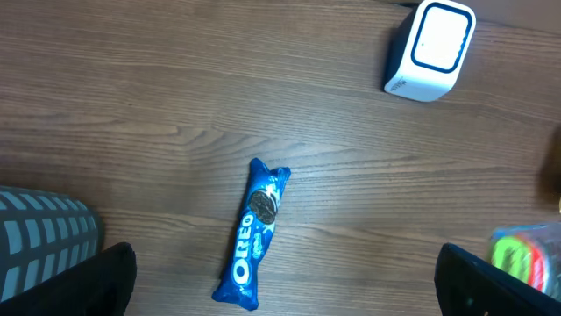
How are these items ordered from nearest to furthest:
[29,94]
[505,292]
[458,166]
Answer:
[505,292] → [29,94] → [458,166]

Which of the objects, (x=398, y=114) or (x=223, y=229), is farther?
(x=398, y=114)

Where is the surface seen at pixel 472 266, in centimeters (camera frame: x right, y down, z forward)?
(5.0, 2.8, 7.4)

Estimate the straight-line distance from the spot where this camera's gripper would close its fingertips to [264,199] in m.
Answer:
0.291

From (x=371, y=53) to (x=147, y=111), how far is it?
360 mm

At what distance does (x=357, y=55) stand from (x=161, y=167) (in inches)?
13.73

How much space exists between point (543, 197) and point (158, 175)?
24.62 inches

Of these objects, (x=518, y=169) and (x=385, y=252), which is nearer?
(x=385, y=252)

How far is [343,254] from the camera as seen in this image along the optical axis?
0.424 meters

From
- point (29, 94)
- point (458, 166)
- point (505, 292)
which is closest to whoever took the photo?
point (505, 292)

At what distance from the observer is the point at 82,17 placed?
0.413m

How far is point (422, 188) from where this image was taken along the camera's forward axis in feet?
1.480

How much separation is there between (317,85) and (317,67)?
0.030m

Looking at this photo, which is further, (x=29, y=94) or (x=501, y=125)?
(x=501, y=125)

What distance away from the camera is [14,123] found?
387mm

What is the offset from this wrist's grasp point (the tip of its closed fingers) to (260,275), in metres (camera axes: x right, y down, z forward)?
(-0.029, 0.132, 0.311)

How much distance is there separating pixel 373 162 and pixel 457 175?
5.69 inches

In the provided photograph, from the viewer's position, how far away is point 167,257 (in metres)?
0.393

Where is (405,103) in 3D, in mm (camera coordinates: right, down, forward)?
(202, -92, 463)

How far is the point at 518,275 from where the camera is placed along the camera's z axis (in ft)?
1.494

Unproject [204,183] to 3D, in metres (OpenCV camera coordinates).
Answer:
(-0.111, 0.034, 0.410)

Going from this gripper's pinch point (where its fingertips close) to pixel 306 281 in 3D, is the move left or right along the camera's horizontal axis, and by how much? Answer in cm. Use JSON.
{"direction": "right", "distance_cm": 3.7}

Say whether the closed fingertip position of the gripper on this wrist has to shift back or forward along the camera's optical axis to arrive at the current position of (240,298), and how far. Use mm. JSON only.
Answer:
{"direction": "forward", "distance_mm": 265}

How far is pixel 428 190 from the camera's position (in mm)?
452

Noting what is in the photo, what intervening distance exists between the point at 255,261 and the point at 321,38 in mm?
352

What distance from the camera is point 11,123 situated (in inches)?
15.20

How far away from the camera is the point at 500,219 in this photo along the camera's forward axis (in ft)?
1.519
